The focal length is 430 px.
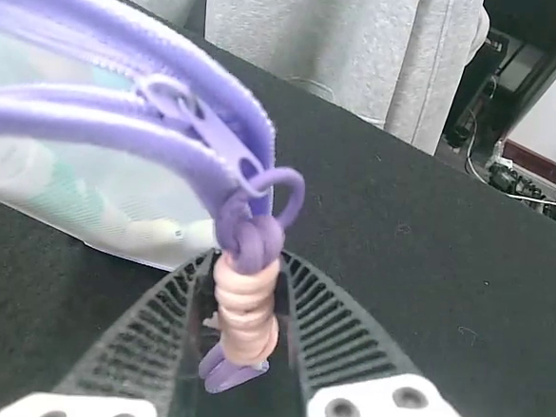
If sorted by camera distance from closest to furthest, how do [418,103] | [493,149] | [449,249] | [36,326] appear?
[36,326], [449,249], [418,103], [493,149]

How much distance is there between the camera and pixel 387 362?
3.47 inches

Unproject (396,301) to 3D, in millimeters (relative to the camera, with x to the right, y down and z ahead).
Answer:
(80, 63, 294)

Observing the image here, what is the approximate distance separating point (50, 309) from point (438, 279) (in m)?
0.26

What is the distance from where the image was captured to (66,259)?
10.66 inches

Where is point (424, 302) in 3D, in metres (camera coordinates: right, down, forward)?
(0.100, 0.064, 0.298)

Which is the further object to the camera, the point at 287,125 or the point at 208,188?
the point at 287,125

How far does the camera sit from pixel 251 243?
0.11m

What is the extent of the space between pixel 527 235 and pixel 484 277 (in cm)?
6.8

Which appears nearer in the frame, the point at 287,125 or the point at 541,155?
the point at 287,125

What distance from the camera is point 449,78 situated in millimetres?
540

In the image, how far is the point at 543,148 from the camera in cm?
150.7

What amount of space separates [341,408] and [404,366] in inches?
0.63

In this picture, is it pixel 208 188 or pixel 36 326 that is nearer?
pixel 208 188

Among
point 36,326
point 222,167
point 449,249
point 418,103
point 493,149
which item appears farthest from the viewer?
point 493,149

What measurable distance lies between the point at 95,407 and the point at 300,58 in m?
0.55

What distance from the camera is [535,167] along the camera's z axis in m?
1.53

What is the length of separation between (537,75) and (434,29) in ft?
3.08

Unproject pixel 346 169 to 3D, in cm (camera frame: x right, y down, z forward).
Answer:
(5.9, -3.4, 37.2)

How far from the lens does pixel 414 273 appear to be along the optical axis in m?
0.31

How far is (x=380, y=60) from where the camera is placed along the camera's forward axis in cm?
52.3

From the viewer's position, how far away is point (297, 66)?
57.8 centimetres

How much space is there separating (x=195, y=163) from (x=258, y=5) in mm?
509
